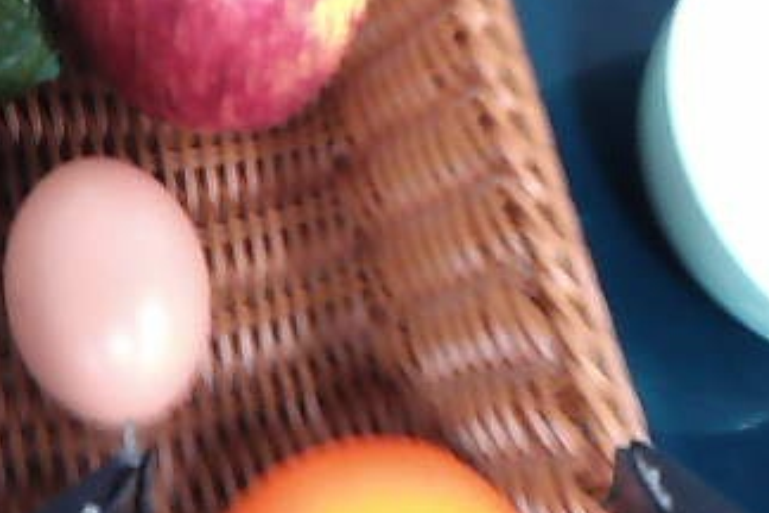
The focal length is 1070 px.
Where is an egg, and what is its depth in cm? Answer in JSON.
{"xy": [107, 279], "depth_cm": 22.7}
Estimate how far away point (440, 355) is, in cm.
26.8
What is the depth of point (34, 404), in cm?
25.7
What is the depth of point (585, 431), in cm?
24.1
